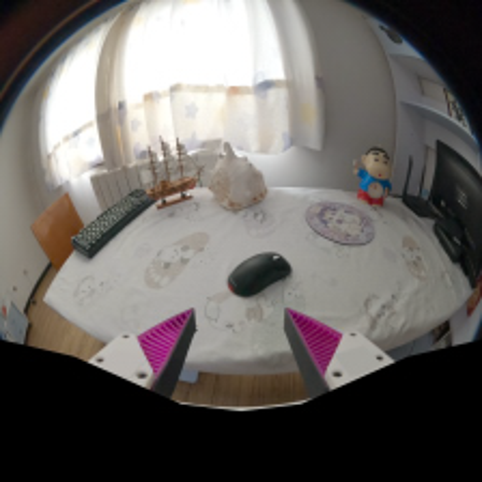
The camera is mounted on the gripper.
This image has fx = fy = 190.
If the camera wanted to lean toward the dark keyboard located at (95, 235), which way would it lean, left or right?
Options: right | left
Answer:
left
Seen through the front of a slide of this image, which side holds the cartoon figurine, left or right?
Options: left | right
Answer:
right
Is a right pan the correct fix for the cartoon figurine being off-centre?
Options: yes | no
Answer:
yes
